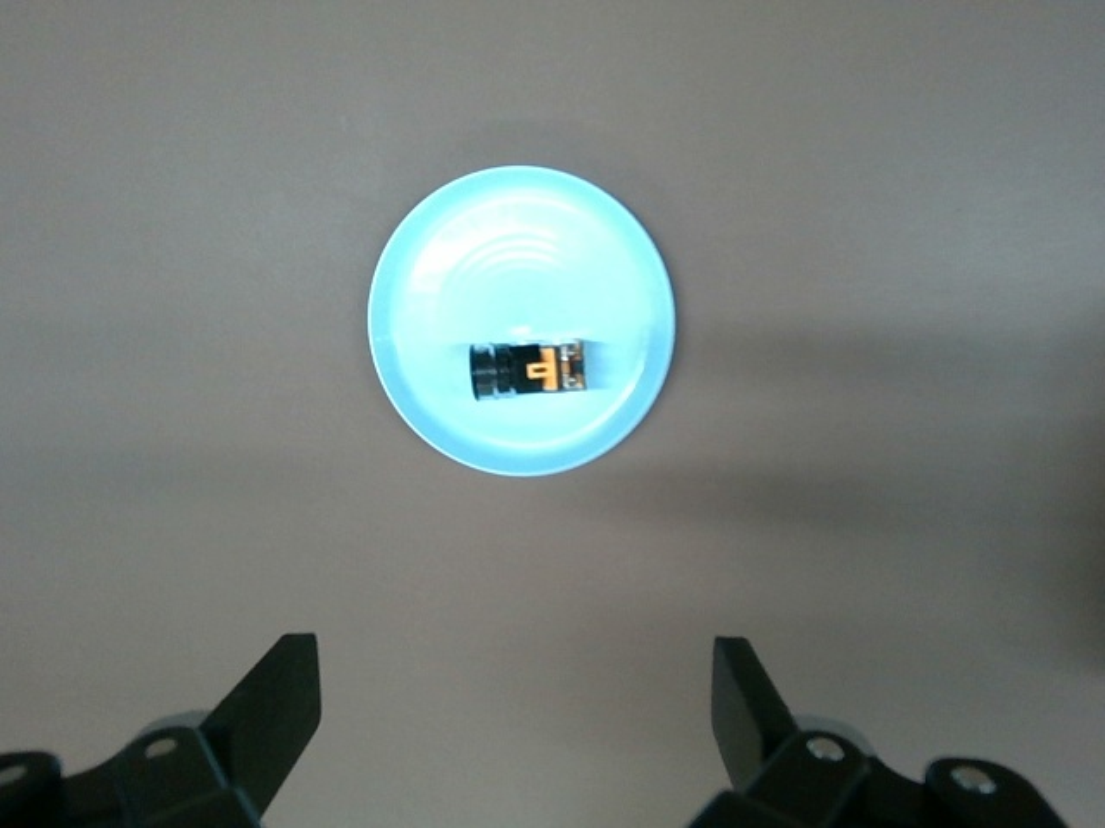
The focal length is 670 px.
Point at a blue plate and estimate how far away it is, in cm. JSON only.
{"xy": [517, 233], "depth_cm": 40.1}
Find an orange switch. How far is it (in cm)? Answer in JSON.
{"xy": [527, 371], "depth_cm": 38.9}
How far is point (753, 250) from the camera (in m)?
0.401
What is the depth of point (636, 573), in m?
0.447
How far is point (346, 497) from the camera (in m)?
0.452
